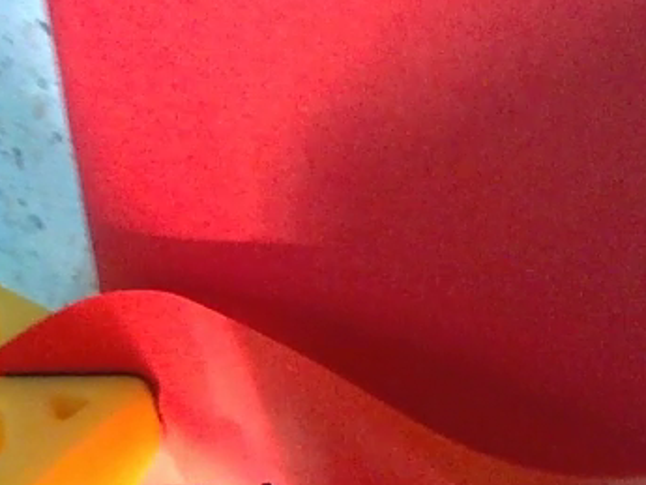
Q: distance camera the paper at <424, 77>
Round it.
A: It's roughly 0.07 meters from the lens.
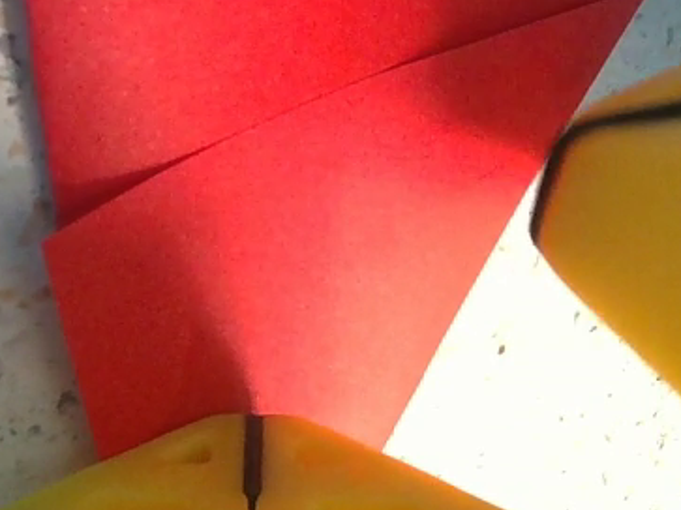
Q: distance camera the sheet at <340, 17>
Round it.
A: It's roughly 0.08 meters from the lens.
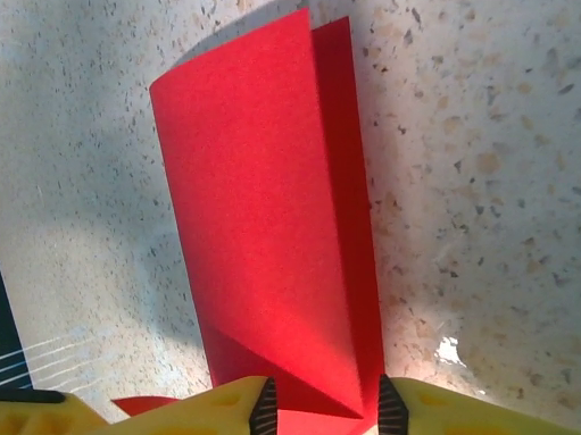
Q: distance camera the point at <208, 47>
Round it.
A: It's roughly 0.14 meters from the lens.
